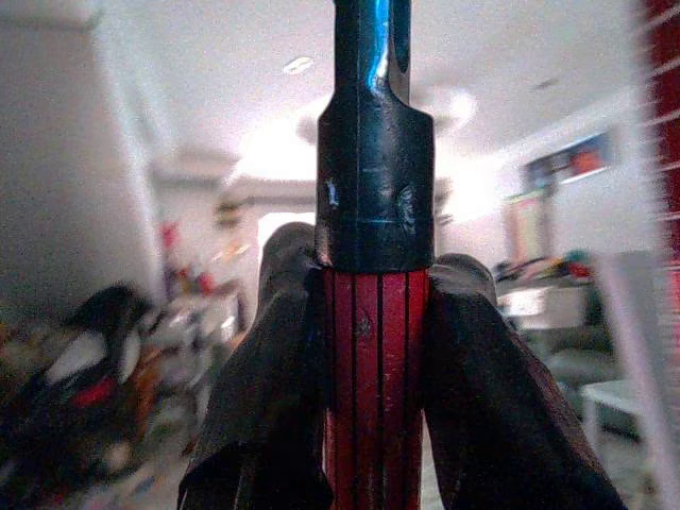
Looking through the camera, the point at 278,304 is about 73 mm away.
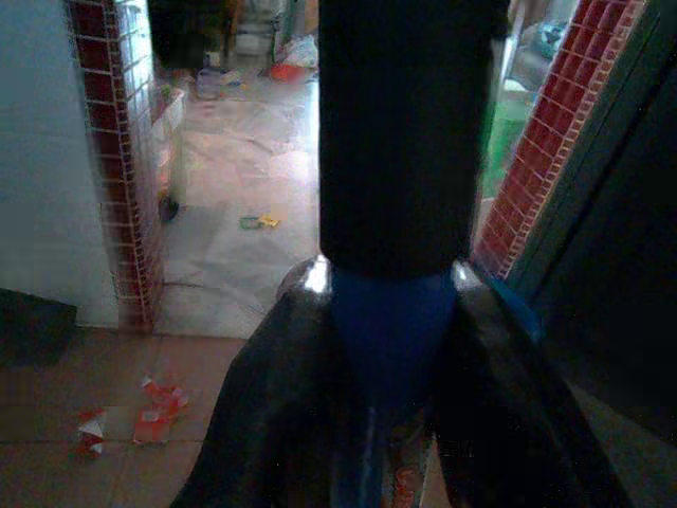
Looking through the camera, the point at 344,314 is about 66 mm away.
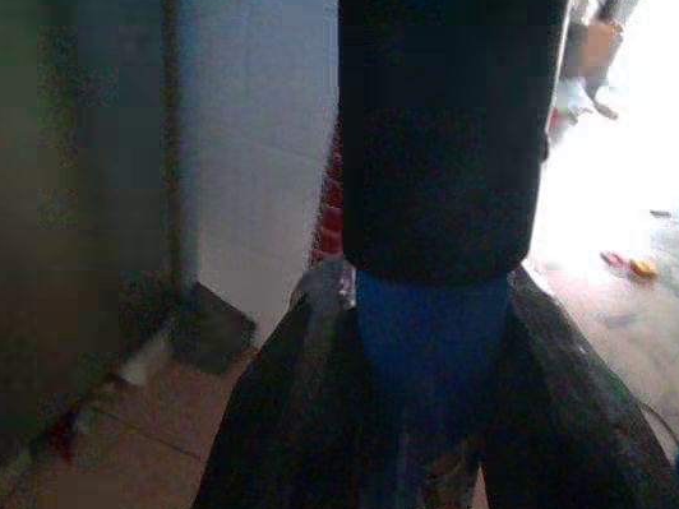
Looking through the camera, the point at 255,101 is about 908 mm away.
